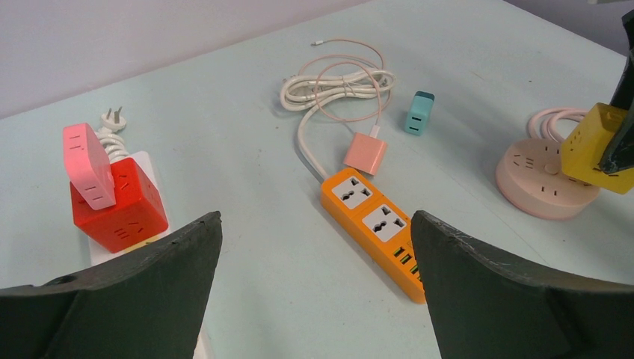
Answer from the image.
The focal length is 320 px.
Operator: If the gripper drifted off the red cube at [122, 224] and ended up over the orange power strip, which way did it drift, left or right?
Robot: right
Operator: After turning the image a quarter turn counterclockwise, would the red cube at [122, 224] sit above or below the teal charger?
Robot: below
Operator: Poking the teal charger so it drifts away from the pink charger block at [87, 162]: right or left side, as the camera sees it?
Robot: left
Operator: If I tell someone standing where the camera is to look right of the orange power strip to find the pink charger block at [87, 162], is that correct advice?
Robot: no
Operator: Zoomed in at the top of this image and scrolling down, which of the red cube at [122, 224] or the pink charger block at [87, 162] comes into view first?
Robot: the pink charger block
